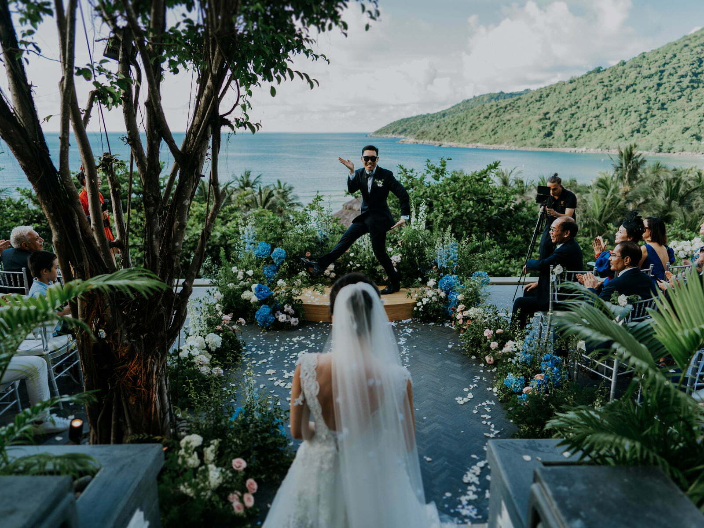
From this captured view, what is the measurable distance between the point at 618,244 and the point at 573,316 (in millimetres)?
2047

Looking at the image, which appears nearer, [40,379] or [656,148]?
[40,379]

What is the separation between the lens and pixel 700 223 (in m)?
10.7

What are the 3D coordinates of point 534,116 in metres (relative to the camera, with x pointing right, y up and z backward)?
(18.96, 15.30, -47.34)

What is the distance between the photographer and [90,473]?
6.86 ft

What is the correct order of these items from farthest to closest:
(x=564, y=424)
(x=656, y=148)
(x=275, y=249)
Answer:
1. (x=656, y=148)
2. (x=275, y=249)
3. (x=564, y=424)

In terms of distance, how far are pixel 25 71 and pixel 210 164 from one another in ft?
3.14

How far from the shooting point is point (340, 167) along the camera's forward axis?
57.6 meters

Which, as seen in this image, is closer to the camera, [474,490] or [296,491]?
[296,491]

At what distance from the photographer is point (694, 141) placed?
123 feet

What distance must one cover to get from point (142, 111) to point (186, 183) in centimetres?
48

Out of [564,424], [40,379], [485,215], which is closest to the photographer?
[564,424]

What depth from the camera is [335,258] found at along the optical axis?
19.7 ft

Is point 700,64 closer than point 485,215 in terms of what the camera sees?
No

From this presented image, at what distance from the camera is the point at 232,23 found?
233 centimetres

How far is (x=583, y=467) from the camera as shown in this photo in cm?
174

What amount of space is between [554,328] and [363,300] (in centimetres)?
261

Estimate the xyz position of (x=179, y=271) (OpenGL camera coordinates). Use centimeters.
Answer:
(-104, -5, -283)

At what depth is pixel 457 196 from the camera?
339 inches

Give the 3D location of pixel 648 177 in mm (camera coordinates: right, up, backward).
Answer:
(10207, 2957, -15569)

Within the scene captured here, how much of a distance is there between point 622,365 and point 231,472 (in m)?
2.89

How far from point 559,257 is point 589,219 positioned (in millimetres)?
9272

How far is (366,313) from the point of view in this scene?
217 centimetres
